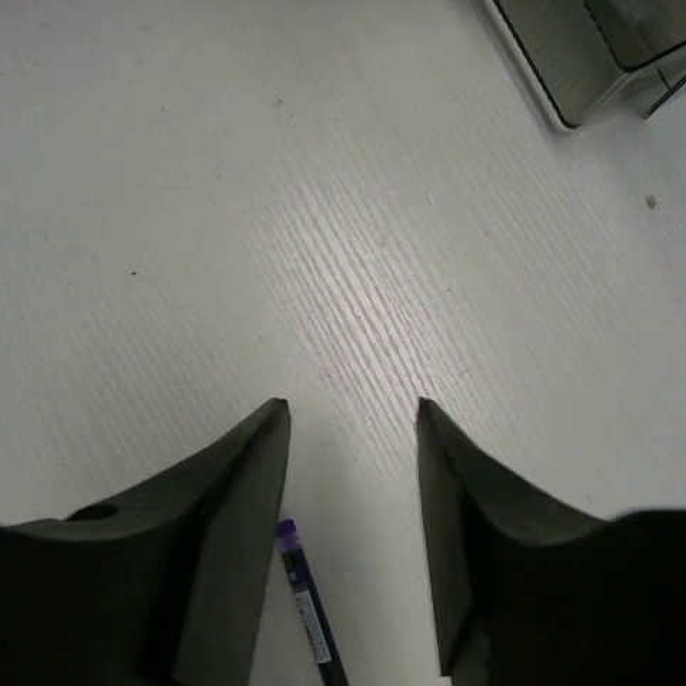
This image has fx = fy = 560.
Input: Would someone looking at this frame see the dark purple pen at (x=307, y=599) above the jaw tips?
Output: no
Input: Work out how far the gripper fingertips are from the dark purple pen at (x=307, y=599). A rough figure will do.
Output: 119 millimetres
